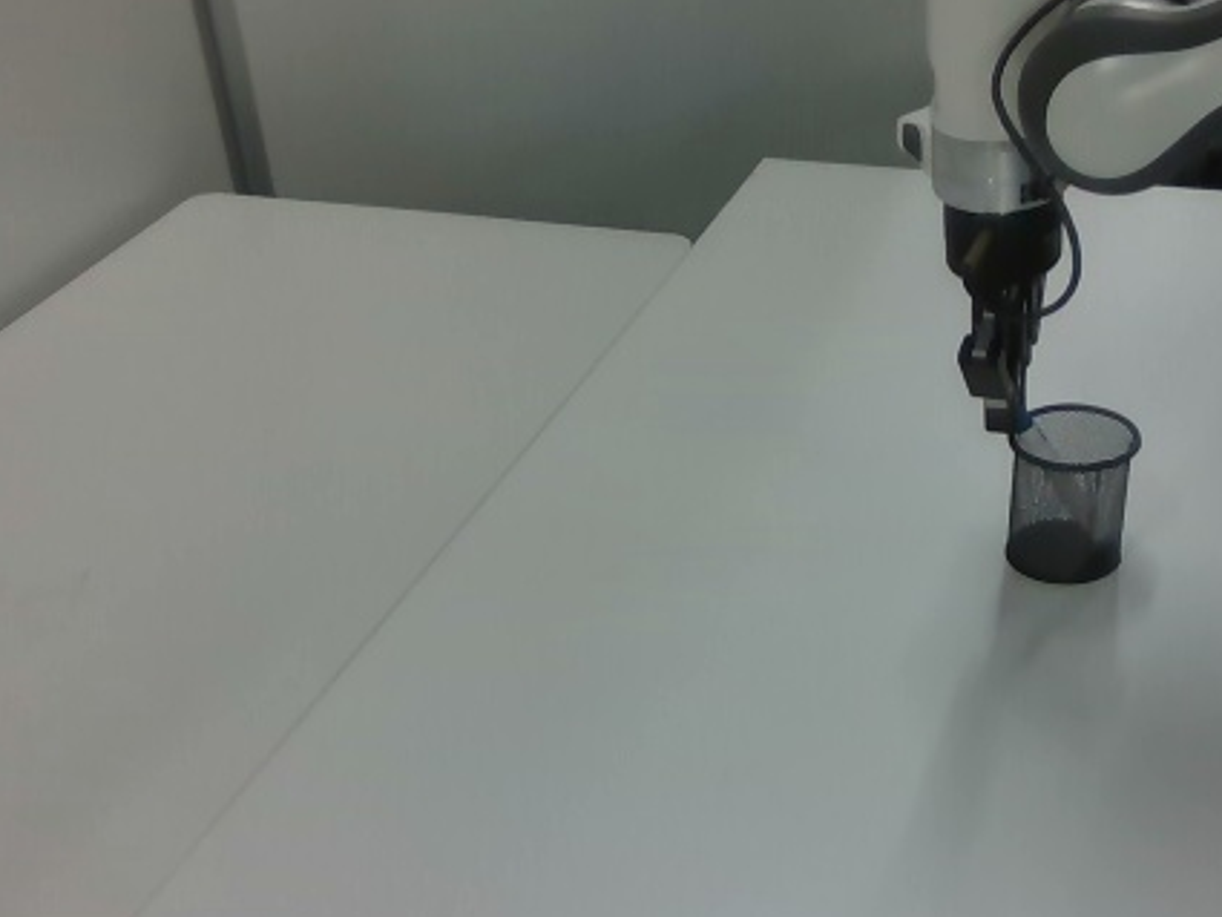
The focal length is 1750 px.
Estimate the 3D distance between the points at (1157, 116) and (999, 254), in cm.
19.6
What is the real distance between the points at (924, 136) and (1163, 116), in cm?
21.5
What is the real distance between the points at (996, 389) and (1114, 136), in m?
0.26
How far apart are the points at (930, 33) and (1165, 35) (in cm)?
17.6
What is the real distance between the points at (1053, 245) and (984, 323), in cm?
6.4
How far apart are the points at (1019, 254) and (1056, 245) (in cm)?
3.2
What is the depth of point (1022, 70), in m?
1.02
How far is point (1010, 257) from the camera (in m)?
1.10
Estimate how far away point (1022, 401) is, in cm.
122.1
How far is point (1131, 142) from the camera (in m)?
0.92
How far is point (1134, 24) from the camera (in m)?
0.91
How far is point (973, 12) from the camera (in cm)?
100.0
